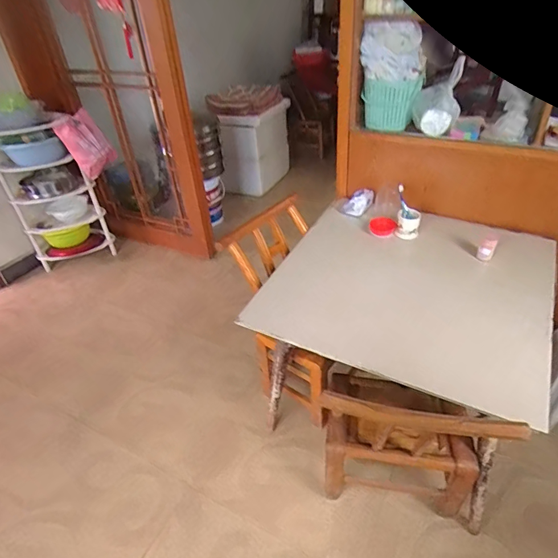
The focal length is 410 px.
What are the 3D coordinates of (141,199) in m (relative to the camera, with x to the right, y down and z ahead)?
(-0.781, -0.455, 2.305)

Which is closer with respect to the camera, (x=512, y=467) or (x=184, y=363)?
(x=512, y=467)

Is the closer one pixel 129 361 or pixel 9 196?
pixel 129 361

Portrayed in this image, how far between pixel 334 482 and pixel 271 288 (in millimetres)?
613

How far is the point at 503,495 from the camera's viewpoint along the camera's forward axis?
4.229ft

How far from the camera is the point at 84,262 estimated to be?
7.620 feet

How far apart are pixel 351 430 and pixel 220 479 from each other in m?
0.529

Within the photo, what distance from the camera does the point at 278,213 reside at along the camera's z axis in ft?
4.558

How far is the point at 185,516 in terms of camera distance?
130.4 cm

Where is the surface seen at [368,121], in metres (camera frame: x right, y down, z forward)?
(0.306, -0.540, 1.393)

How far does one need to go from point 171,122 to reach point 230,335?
102.0 cm

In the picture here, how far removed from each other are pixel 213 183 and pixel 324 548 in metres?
1.897

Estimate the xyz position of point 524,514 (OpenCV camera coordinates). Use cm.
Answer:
(75.6, 72.4, 124.8)

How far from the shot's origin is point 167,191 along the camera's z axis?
2.552 metres

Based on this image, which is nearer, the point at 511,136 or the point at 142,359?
the point at 511,136

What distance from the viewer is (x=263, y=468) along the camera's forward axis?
140.0 cm

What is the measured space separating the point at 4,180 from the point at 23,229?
0.338 meters

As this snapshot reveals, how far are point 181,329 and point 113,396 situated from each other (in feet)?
1.448

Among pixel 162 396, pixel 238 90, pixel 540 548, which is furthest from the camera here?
pixel 238 90

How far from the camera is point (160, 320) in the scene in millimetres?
2006

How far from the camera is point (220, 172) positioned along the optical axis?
95.31 inches

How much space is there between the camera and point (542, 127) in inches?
46.83

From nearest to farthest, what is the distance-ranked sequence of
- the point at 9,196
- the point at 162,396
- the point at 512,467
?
the point at 512,467, the point at 162,396, the point at 9,196
